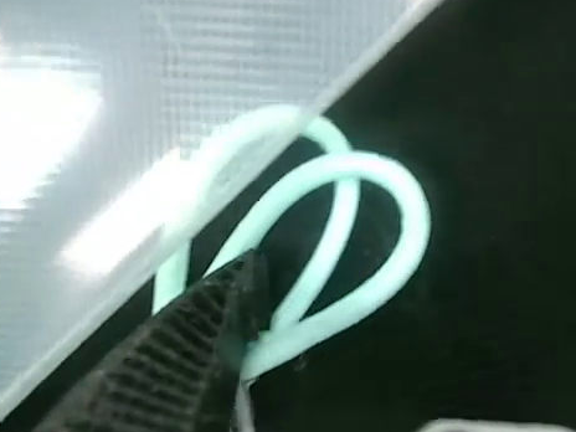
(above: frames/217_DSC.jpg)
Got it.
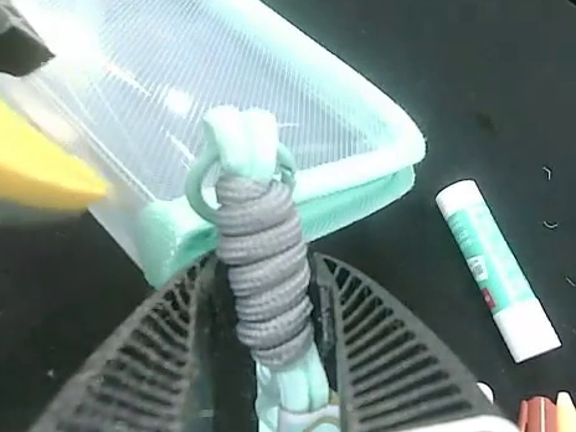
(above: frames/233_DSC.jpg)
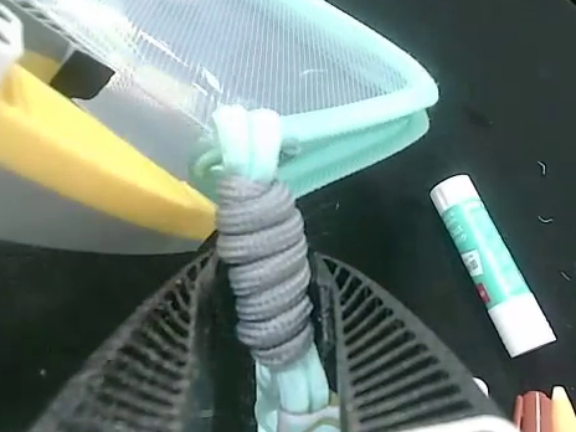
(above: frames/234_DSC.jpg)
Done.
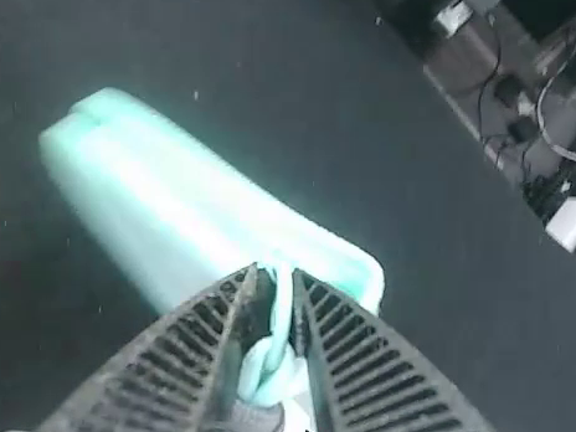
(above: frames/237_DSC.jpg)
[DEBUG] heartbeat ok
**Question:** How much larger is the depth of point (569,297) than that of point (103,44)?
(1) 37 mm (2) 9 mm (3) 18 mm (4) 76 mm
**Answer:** 4

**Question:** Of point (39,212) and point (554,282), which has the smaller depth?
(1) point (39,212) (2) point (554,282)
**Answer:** 1

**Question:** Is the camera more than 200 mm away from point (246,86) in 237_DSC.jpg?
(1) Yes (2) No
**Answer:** 1

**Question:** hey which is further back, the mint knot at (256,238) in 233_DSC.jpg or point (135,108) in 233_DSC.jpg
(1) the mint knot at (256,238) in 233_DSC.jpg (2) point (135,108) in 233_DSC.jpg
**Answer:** 2

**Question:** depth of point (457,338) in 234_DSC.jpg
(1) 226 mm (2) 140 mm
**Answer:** 1

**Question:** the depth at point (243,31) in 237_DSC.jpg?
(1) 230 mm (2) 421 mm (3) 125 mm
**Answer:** 2

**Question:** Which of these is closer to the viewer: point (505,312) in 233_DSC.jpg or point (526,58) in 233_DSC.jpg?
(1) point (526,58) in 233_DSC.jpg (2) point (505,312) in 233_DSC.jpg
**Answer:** 2

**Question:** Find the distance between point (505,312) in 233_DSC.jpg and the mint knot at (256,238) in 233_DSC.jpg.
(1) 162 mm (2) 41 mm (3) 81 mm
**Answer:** 1

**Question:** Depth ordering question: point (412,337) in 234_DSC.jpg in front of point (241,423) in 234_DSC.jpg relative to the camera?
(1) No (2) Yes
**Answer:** 2

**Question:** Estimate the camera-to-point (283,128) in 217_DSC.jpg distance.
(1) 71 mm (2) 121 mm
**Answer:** 2

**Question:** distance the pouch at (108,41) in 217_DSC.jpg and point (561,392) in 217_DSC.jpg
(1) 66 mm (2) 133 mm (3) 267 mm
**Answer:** 2

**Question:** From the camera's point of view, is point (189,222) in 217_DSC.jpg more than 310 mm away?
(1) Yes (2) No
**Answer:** 2

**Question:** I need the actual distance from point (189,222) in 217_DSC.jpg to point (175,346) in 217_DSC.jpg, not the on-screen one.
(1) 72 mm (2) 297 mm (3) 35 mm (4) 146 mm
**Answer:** 3

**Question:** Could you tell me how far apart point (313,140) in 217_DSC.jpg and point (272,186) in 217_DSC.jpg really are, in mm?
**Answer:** 14 mm

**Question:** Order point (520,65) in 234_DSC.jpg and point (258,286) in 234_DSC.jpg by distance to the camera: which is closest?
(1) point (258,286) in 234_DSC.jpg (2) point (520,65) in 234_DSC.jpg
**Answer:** 1

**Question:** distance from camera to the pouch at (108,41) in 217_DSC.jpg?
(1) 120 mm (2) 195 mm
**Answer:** 1

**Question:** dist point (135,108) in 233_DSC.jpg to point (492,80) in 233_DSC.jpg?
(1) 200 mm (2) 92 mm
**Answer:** 1

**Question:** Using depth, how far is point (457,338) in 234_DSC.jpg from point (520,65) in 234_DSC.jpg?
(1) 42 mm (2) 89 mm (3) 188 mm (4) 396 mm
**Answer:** 3

